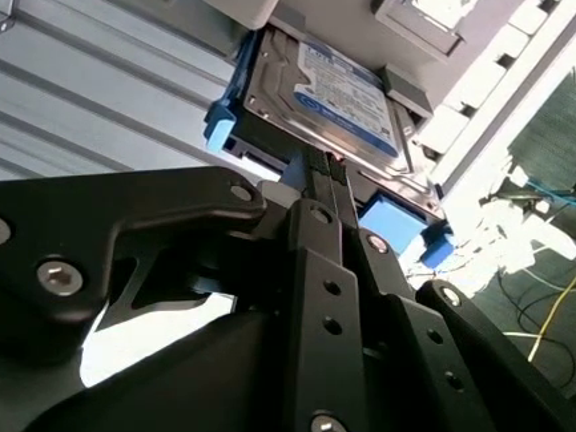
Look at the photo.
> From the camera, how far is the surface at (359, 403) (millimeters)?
72 mm
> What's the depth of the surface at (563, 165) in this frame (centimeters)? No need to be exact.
131 cm
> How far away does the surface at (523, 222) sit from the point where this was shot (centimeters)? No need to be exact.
137 cm
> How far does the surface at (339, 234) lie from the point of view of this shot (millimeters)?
124 mm
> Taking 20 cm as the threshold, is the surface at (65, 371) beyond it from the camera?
nope
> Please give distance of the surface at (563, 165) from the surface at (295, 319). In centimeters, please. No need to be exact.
141 cm
